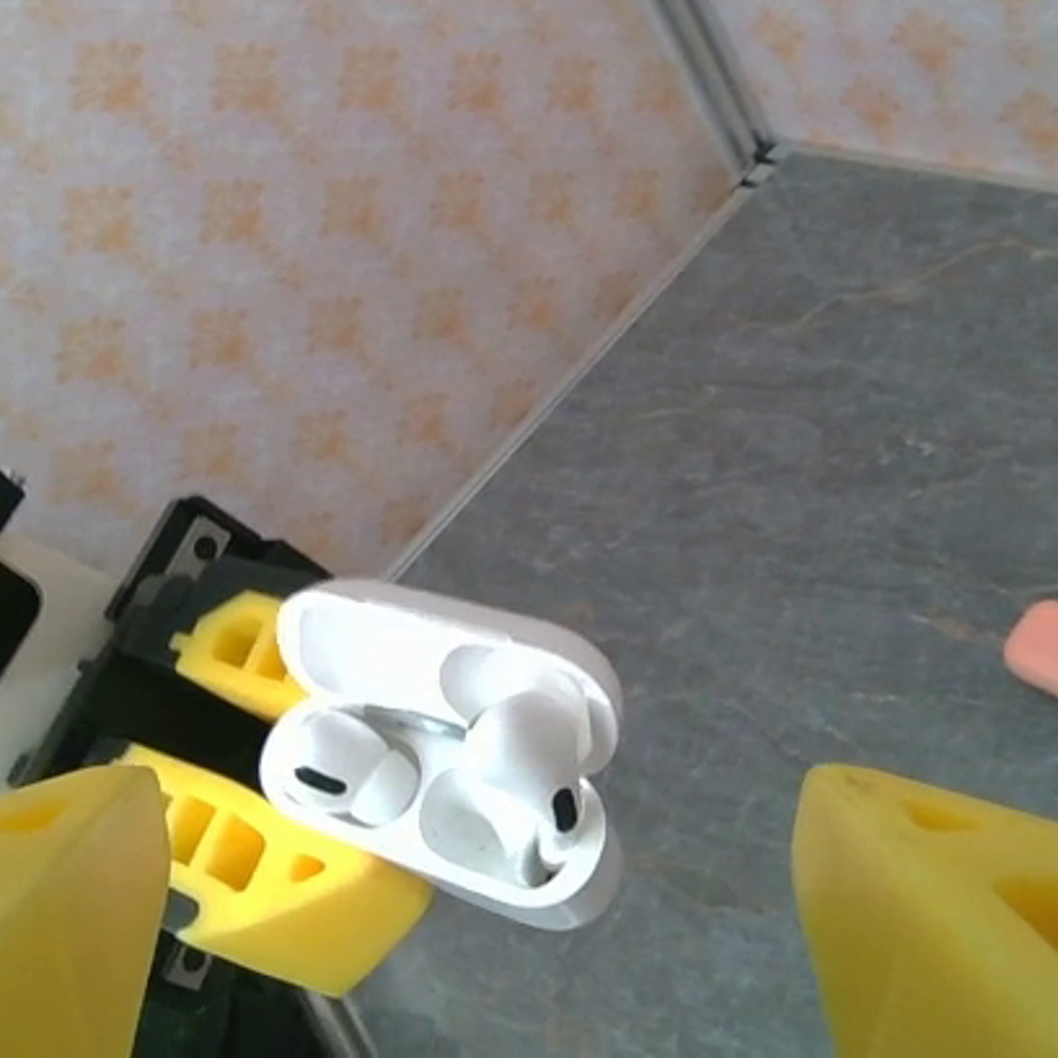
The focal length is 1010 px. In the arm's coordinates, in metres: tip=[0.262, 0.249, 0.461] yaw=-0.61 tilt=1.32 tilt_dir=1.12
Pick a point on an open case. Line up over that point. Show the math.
Open case: pixel (492, 865)
Where the gripper would land: below the image
Gap right in the image ≈ -0.029 m
Gap up in the image ≈ 0.021 m
Image right, in the arm's axes = (cos(yaw), sin(yaw)) = (cos(-0.61), sin(-0.61)) = (0.820, -0.573)
Image up, in the arm's axes = (-sin(yaw), cos(yaw)) = (0.573, 0.820)
Move = gap right * image right + gap up * image up = -0.029 * (0.820, -0.573) + 0.021 * (0.573, 0.820) = (-0.012, 0.034) m
Target = tip + move = (0.262, 0.249) + (-0.012, 0.034) = (0.250, 0.283) m
Distance to move = sqrt((-0.012)^2 + 0.034^2) = 0.036 m
Already lined up (within 0.02 m)? 0.036 >= 0.02, so no
